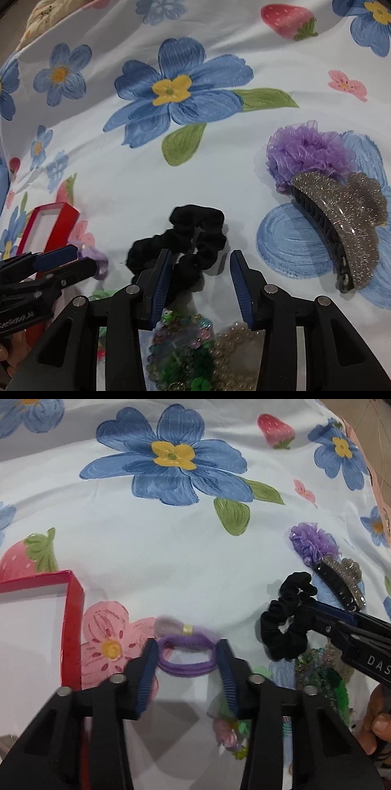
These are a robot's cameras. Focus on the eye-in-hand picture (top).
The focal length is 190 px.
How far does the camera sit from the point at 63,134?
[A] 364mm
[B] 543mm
A

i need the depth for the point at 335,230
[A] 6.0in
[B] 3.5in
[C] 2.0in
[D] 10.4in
B

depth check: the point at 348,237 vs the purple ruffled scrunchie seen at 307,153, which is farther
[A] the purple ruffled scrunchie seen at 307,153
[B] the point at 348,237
A

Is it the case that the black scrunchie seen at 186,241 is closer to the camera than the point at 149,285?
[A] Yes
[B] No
B

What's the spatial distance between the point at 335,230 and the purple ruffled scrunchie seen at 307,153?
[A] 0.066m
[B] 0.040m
A

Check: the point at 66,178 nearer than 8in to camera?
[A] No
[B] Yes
A

